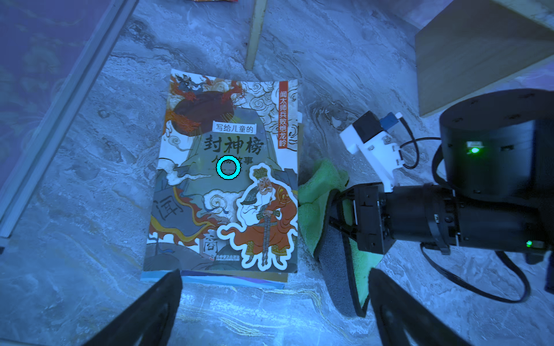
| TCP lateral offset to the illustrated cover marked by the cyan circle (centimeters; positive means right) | -6 |
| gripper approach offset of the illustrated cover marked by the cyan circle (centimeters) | 16 |
